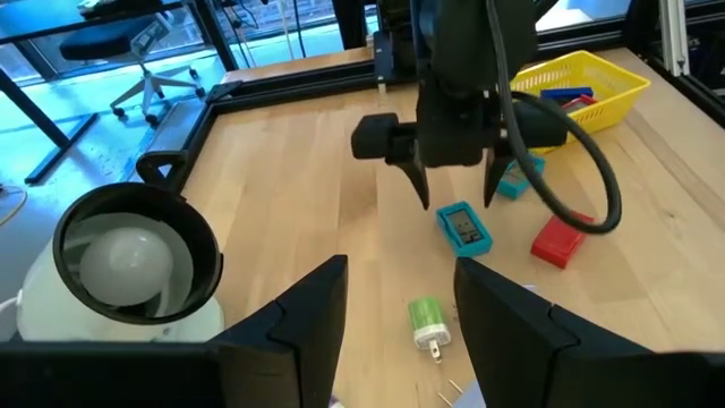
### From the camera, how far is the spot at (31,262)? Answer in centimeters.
178.7 cm.

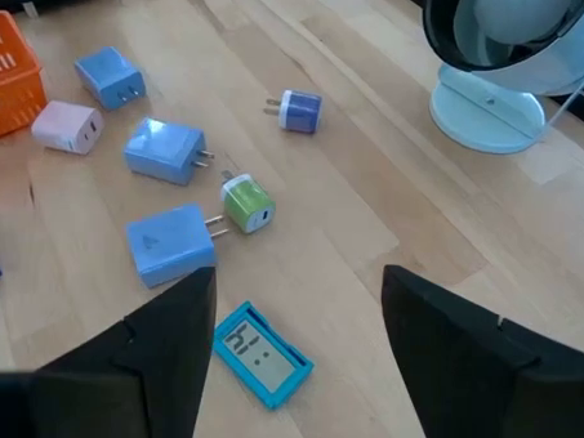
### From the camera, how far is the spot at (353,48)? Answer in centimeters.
47.0 cm.

